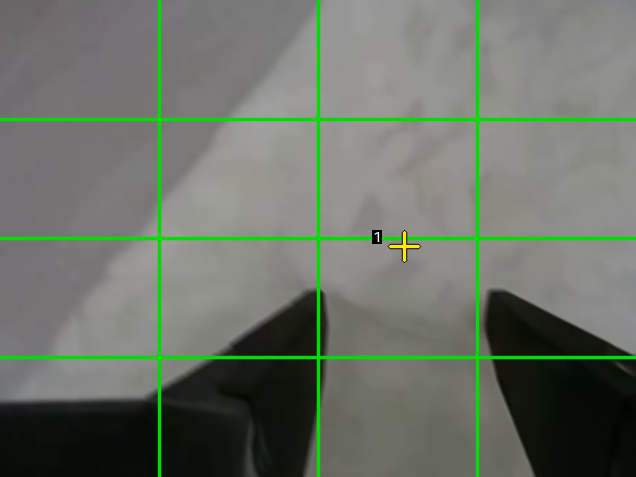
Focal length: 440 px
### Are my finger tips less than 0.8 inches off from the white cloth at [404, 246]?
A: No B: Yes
A

